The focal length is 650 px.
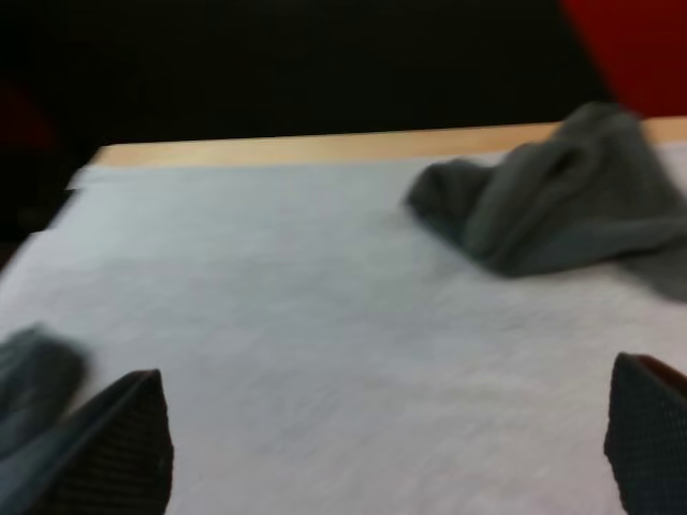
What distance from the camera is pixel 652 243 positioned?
1.598ft

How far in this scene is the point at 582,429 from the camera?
0.44 m

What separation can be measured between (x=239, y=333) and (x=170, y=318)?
9.0 centimetres

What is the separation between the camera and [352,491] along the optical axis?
1.537 feet

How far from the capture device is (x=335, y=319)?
57.5 cm

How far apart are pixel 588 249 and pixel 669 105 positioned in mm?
392

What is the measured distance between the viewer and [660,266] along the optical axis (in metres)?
0.48

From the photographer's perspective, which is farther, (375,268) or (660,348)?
(375,268)

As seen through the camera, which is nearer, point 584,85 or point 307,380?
point 307,380

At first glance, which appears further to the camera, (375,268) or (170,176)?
(170,176)

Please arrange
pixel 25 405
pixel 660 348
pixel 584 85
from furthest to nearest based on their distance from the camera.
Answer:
pixel 584 85, pixel 25 405, pixel 660 348

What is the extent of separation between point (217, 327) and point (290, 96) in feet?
1.84

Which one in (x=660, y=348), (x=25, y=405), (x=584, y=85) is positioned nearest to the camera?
(x=660, y=348)

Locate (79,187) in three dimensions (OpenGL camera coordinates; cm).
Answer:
(-36.0, 10.7, -87.5)

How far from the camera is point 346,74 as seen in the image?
0.97m

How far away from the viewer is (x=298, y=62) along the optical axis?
0.99 m

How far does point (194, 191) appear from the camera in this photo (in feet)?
2.55

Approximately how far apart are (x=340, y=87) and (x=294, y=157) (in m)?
0.29

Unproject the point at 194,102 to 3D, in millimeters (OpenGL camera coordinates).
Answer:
(-285, 301, -1197)

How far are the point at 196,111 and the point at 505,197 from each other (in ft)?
2.79

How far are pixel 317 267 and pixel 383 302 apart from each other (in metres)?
0.09

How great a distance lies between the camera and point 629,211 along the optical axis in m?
0.52

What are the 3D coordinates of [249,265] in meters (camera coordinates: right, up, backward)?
(-0.103, 0.002, -0.659)
